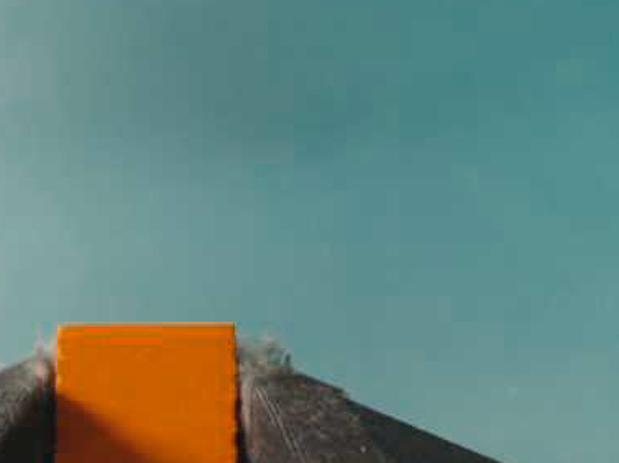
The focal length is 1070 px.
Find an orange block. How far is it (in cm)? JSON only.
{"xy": [146, 391], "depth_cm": 14.1}
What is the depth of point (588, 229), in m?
0.363
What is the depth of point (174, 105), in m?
0.380
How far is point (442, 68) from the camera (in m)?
0.372
